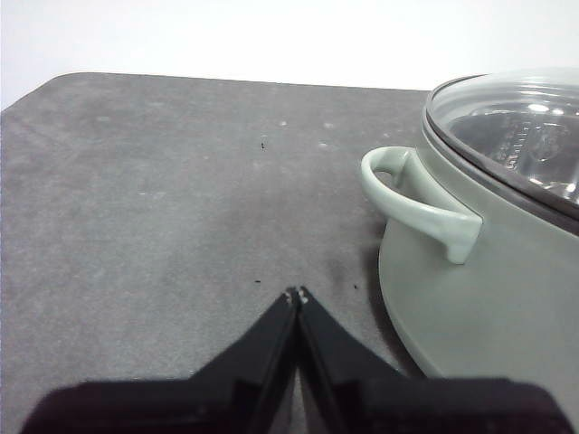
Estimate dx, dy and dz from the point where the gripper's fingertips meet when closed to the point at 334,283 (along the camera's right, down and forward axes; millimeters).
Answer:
(29, 23, 175)

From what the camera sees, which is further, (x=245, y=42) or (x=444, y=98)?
(x=245, y=42)

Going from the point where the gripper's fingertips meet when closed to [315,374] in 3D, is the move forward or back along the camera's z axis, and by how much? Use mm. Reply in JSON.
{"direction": "back", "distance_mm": 43}

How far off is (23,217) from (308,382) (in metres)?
0.347

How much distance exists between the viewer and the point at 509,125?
0.290 meters

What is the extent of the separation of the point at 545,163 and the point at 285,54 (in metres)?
0.524

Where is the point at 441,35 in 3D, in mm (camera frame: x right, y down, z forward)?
(250, -315, 714)

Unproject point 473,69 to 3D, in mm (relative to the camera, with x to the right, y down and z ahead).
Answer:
(321, -269, 749)

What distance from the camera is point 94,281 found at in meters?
0.293

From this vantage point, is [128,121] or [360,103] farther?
[360,103]

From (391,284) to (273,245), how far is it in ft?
0.391

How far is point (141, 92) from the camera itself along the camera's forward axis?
25.59 inches

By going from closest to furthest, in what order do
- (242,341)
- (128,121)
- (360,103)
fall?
(242,341) → (128,121) → (360,103)

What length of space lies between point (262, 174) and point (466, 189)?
28.9cm

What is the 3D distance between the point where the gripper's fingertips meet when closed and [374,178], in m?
0.086

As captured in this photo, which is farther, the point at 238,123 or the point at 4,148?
the point at 238,123

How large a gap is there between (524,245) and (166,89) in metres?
0.627

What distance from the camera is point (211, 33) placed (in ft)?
2.292

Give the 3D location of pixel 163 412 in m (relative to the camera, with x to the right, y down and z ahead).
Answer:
(-0.017, 0.025, 0.052)

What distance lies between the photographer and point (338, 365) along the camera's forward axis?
3.26 inches

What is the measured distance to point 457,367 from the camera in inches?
8.00

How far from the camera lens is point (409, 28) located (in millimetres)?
707

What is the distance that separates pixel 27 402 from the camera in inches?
8.52

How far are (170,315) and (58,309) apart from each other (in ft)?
0.237

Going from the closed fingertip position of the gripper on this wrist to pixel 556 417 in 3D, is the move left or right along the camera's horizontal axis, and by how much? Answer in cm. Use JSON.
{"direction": "right", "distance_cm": 3.3}

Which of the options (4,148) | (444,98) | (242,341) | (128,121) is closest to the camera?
(242,341)

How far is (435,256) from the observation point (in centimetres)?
20.3
